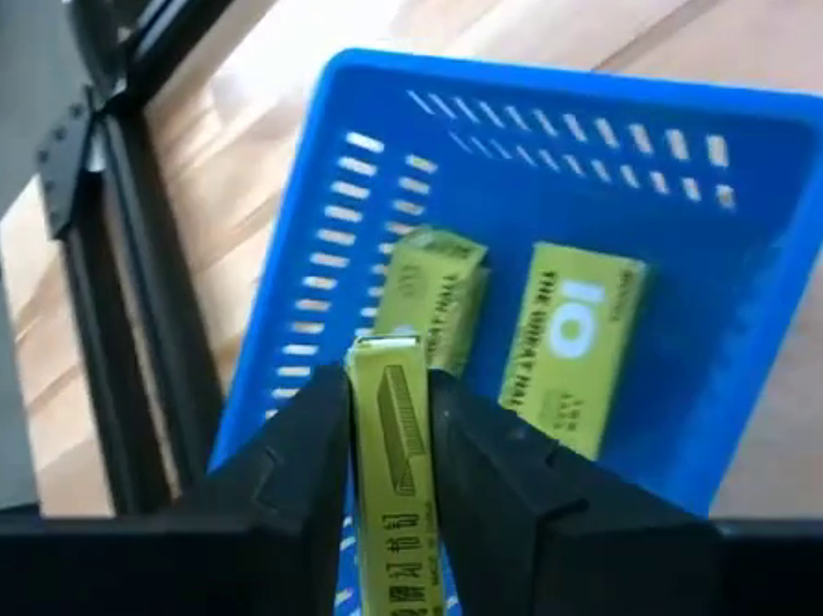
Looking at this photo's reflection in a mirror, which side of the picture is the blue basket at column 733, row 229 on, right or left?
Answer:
left
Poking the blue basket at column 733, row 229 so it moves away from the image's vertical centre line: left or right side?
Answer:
left
